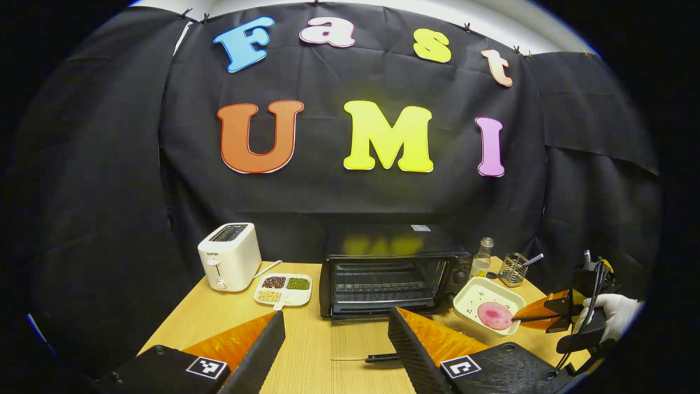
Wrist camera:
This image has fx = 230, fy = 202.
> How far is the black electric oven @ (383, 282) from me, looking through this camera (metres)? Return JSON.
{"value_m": 0.522}
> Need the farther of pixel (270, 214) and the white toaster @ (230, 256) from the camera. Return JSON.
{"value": "pixel (270, 214)"}
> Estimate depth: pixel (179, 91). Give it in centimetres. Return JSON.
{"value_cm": 56.3}
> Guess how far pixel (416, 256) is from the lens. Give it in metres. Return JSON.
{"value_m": 0.402}
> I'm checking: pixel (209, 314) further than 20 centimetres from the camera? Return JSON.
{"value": true}
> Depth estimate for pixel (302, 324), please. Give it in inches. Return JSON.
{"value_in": 15.8}
